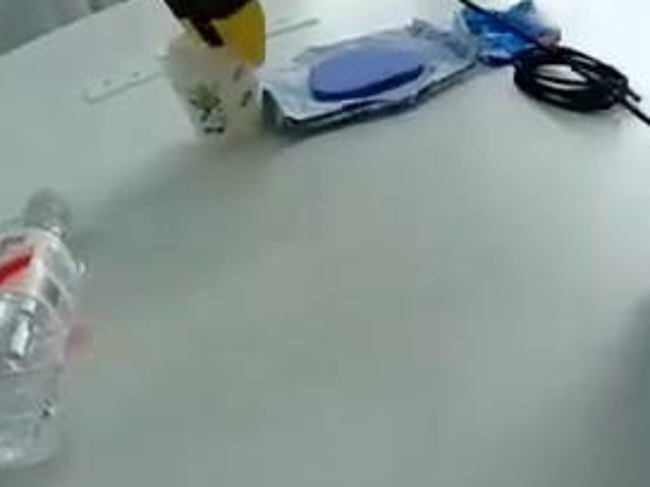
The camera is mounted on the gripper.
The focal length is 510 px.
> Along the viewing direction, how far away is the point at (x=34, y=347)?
0.193 metres.
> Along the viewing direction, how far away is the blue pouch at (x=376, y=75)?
0.408 metres.
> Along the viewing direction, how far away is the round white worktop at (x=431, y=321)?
0.230 metres.
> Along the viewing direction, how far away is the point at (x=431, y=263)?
0.258 metres.
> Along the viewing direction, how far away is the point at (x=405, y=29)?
0.476 metres.
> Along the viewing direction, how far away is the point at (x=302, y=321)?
0.237 metres.
